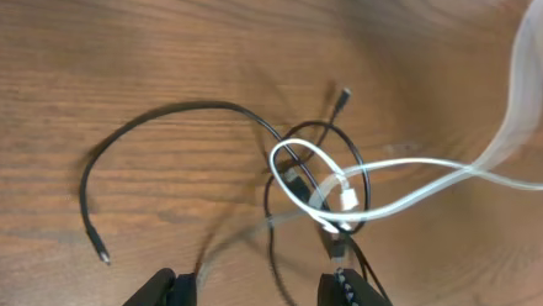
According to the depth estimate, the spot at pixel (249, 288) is 38.5 cm from the camera.
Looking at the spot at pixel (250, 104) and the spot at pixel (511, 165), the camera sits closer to the spot at pixel (250, 104).
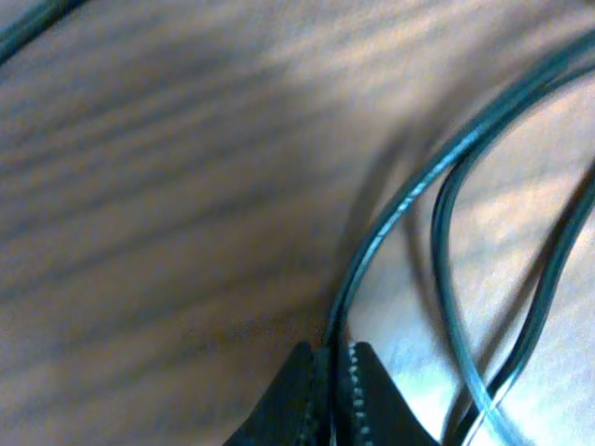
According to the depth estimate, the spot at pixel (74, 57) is 9.8 cm from the camera.
